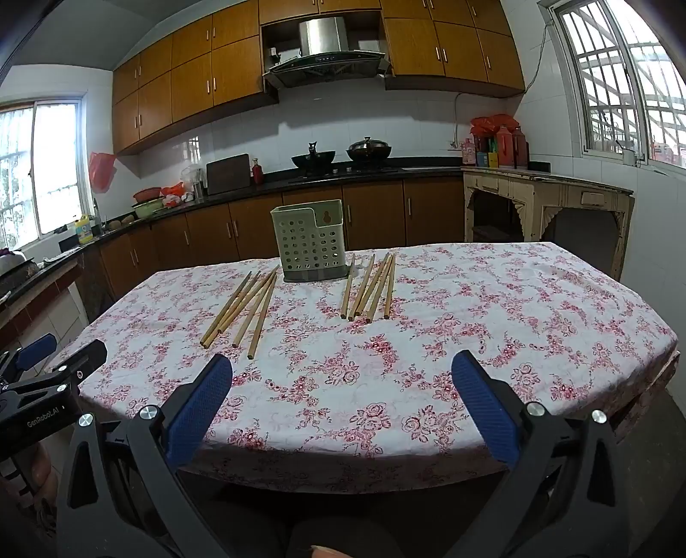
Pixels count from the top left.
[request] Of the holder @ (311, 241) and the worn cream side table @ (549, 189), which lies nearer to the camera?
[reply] The holder.
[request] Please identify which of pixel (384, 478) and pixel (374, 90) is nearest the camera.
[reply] Pixel (384, 478).
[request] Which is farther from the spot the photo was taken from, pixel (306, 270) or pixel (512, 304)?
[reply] Pixel (306, 270).
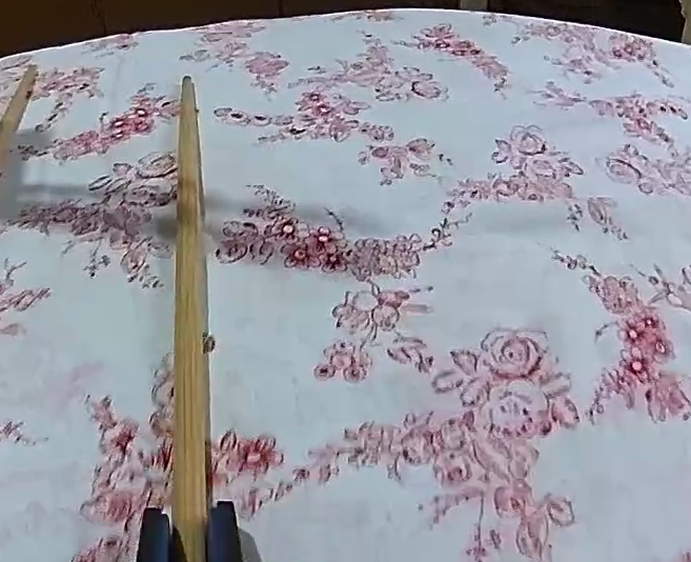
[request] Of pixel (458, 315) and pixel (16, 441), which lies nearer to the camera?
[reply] Pixel (16, 441).
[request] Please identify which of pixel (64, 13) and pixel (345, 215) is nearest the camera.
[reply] Pixel (345, 215).
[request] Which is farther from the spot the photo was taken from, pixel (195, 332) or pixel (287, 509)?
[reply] Pixel (195, 332).
